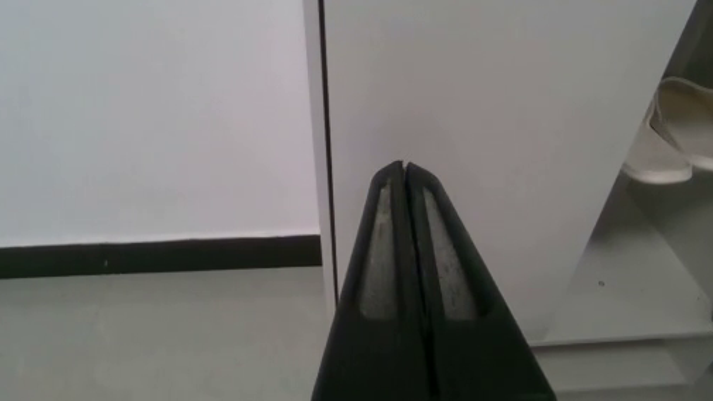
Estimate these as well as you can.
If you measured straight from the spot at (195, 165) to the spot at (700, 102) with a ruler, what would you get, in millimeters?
677 mm
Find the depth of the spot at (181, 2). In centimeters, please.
55.6 cm
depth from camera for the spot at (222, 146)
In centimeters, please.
68.9 cm
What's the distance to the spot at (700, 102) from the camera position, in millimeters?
537 mm
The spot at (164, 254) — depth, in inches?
32.0 in
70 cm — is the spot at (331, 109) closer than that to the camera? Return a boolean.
True
